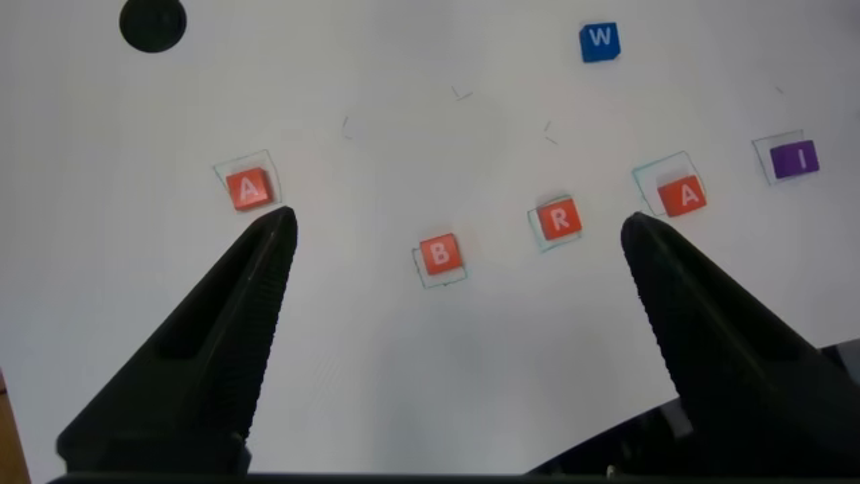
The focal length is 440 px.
[request] Report the depth value at the block at (681, 195). No need to be exact.
[reply] 0.38 metres
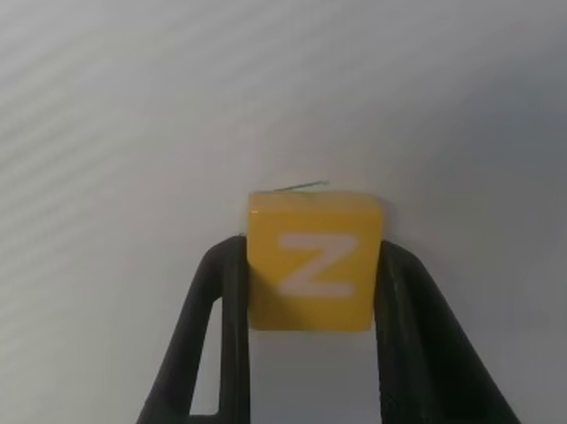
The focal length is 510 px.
[request] Report the depth value at the block at (316, 229). No need to be exact.
[reply] 0.11 metres
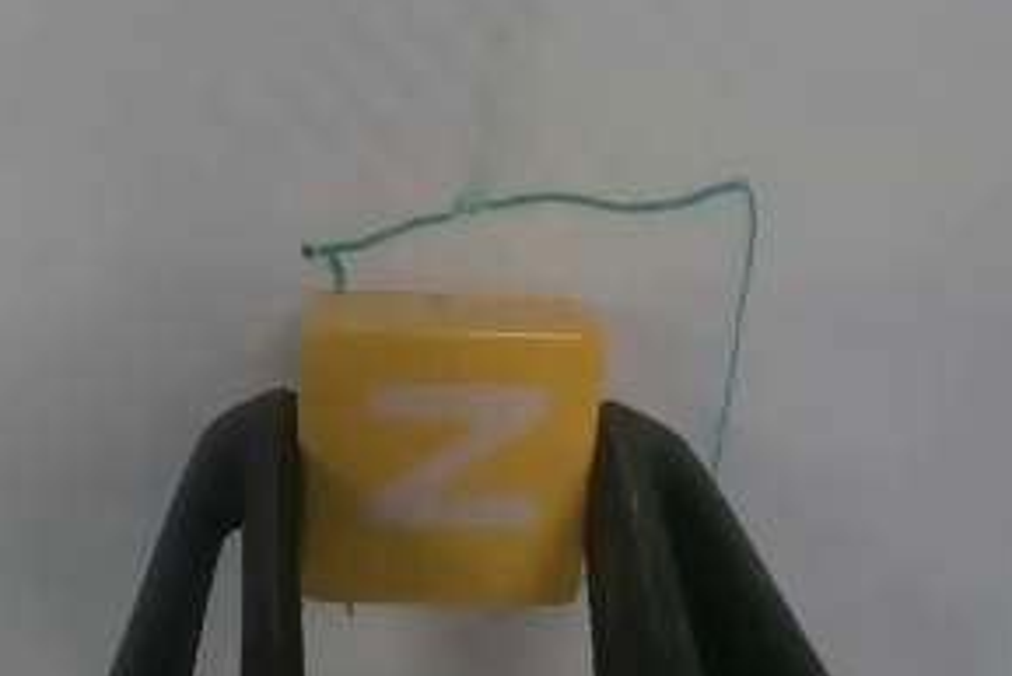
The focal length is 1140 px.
[request] Report the depth value at the block at (453, 383). No need to be exact.
[reply] 0.11 metres
